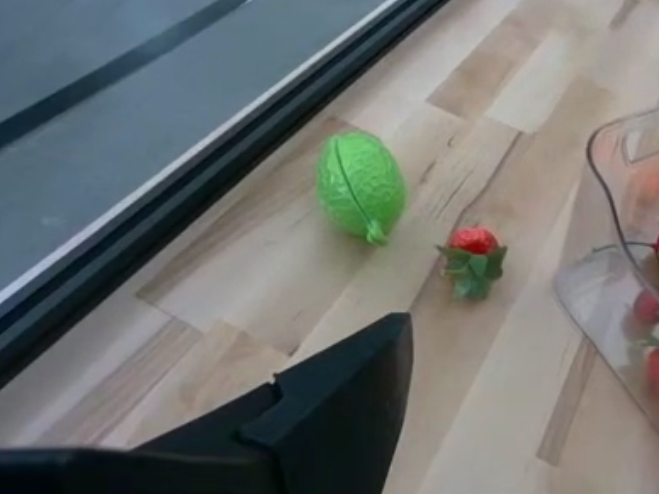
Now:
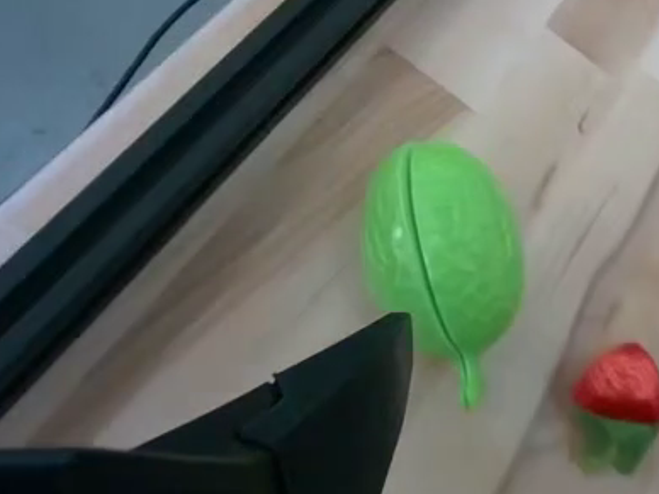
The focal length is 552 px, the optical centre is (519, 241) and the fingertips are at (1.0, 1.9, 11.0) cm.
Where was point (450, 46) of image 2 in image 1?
[370, 113]
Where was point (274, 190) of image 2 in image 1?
[269, 182]
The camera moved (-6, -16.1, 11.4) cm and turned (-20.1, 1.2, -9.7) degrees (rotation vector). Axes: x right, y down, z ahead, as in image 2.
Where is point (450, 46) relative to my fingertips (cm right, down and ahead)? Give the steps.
Match in image 1: (370, 113)
Lens distortion: small
Corrected for the turn = (370, 113) rotated by (20.1, -1.2, 9.7) degrees = (377, -151)
Shift in y = -151 - 46 = -197 px
Pixels from centre = -151 - 241 = -392 px
Depth = (focal length * move down - pixels from centre * move ahead) / shift = (552 * (-16.1) - (-392) * 11.4) / (-197) = (-8887.2 - (-4468.8)) / (-197) = -4418.4 / (-197) = 22.4 cm
Right of the camera = (x - centre x) * depth / focal length = (450 - 519) * 22.4 / 552 = -2.8 cm
Down from the camera = (y - centre y) * depth / focal length = (46 - 241) * 22.4 / 552 = -7.9 cm
From the fingertips = (right, down, depth) - fingertips = (-2.8, -7.9, 22.4) - (1.0, 1.9, 11.0) = (-3.8, -9.8, 11.4) cm
Is that point where the fingertips would close? no
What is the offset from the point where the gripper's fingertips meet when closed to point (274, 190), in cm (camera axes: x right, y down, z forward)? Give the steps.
Match in image 1: (269, 182)
Lens distortion: small
Corrected for the turn = (269, 182) rotated by (20.1, -1.2, 9.7) degrees = (256, -82)
Shift in y = -82 - 190 = -272 px
Pixels from centre = -82 - 241 = -323 px
Depth = (focal length * move down - pixels from centre * move ahead) / shift = (552 * (-16.1) - (-323) * 11.4) / (-272) = (-8887.2 - (-3682.2)) / (-272) = -5205 / (-272) = 19.1 cm
Right of the camera = (x - centre x) * depth / focal length = (274 - 519) * 19.1 / 552 = -8.5 cm
Down from the camera = (y - centre y) * depth / focal length = (190 - 241) * 19.1 / 552 = -1.8 cm
From the fingertips = (right, down, depth) - fingertips = (-8.5, -1.8, 19.1) - (1.0, 1.9, 11.0) = (-9.5, -3.7, 8.1) cm
Is that point where the fingertips would close? no
